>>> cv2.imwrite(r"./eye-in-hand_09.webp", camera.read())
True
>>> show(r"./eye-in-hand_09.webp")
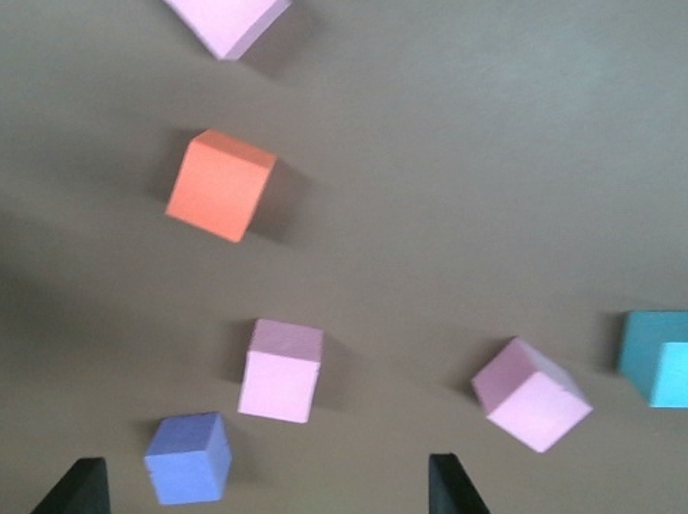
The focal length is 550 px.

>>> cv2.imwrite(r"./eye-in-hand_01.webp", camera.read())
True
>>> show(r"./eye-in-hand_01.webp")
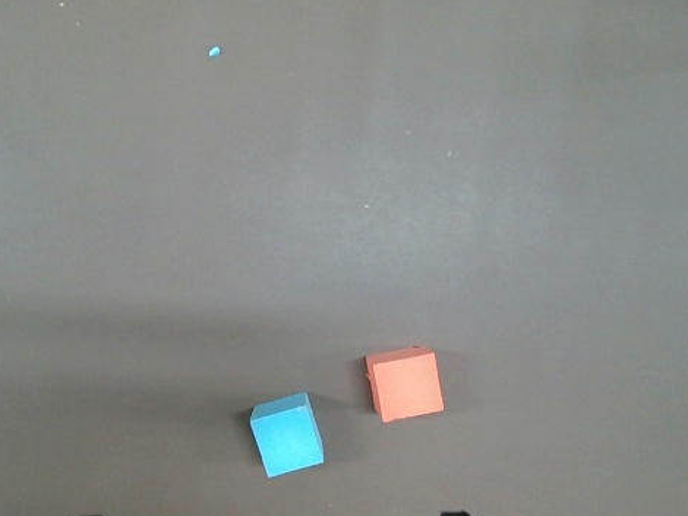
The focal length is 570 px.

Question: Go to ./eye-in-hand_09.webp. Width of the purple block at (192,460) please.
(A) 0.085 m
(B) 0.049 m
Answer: (A)

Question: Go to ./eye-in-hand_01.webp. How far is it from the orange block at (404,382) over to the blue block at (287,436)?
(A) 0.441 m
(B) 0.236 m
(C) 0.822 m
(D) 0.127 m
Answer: (D)

